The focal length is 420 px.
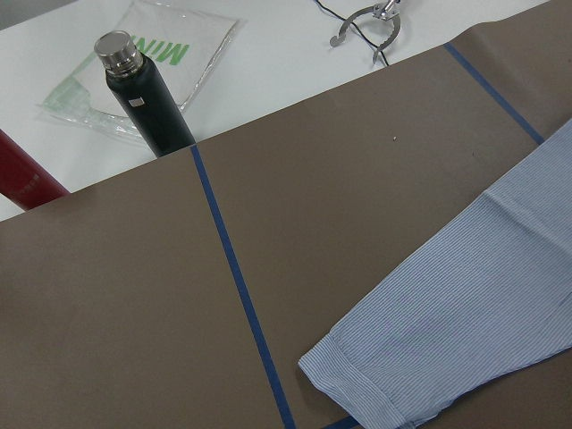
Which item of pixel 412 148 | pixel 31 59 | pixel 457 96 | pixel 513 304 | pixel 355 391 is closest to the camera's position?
pixel 355 391

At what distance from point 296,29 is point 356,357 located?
0.666m

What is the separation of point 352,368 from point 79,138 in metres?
0.630

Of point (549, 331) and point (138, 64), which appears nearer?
point (549, 331)

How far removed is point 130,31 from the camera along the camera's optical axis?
2.947 feet

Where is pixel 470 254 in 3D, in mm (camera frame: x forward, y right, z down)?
(446, 197, 40)

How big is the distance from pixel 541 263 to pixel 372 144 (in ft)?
0.771

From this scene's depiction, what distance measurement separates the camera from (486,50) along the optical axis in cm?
59.4

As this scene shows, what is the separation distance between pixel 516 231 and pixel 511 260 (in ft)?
0.117

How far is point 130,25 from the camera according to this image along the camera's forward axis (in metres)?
0.910

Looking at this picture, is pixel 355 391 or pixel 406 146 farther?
pixel 406 146

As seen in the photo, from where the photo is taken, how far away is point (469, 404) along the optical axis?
0.376m

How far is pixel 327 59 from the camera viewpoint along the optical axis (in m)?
0.777

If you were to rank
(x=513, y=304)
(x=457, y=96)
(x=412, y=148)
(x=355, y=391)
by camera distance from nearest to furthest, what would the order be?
(x=355, y=391)
(x=513, y=304)
(x=412, y=148)
(x=457, y=96)

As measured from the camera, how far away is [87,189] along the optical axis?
561 millimetres

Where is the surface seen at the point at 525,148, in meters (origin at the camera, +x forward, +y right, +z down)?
(0.505, 0.291, -0.083)

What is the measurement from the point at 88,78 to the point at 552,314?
868 millimetres

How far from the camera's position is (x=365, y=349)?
0.408 meters

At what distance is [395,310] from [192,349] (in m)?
0.213

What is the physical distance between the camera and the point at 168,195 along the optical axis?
53.8 centimetres

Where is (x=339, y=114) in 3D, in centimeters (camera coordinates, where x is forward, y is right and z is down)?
(57.0, 7.2, -14.0)

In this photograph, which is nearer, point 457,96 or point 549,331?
point 549,331

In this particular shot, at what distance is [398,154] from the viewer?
20.68 inches
